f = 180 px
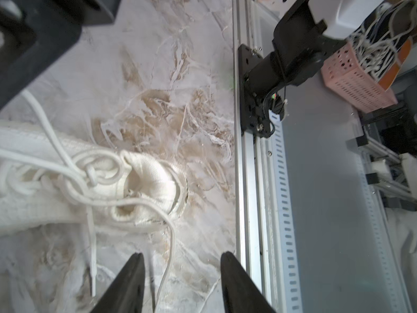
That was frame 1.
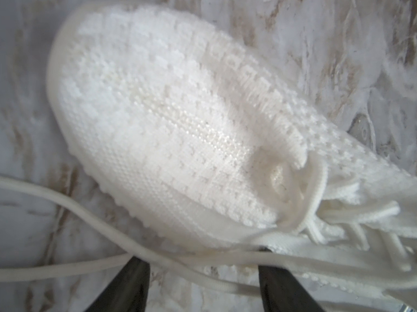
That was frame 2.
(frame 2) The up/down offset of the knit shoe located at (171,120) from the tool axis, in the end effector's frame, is 0.07 m up.
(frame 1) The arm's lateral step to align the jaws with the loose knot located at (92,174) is 0.06 m left.
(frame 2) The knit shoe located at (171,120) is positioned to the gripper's left.
